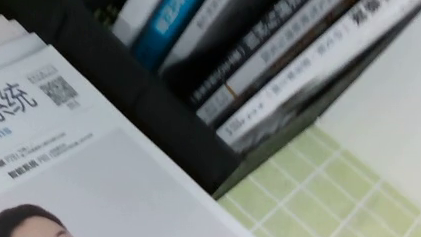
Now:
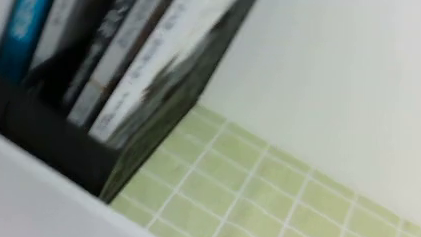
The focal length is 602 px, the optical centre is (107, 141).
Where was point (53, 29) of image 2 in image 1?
[195, 27]
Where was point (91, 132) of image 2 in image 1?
[218, 133]
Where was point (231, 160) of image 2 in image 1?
[339, 189]
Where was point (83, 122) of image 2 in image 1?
[209, 122]
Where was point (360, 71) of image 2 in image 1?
out of view
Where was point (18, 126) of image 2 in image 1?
[147, 112]
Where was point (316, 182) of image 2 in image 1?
out of view
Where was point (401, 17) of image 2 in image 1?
out of view
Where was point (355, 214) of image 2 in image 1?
out of view
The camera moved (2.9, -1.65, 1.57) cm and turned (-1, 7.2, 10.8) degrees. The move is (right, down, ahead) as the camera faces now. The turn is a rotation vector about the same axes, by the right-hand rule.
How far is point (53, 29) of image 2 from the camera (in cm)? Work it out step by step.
Match in image 1: (195, 27)
Lens distortion: small
With the camera's turn undone = (195, 27) rotated by (1, -7.2, -10.8) degrees = (96, 10)
Parallax in x = 96 - 53 = 43 px
Pixels from centre = 96 - 107 = -11 px
Depth = (focal length * move right - pixels from centre * move ahead) / parallax = (602 * 2.9 - (-11) * 1.57) / 43 = (1745.8 - (-17.27)) / 43 = 1763.07 / 43 = 41.0 cm
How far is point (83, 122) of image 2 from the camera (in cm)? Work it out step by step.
Match in image 1: (209, 122)
Lens distortion: small
With the camera's turn undone = (209, 122) rotated by (1, -7.2, -10.8) degrees = (127, 100)
Parallax in x = 127 - 83 = 44 px
Pixels from centre = 127 - 107 = 20 px
Depth = (focal length * move right - pixels from centre * move ahead) / parallax = (602 * 2.9 - 20 * 1.57) / 44 = (1745.8 - 31.4) / 44 = 1714.4 / 44 = 39.0 cm
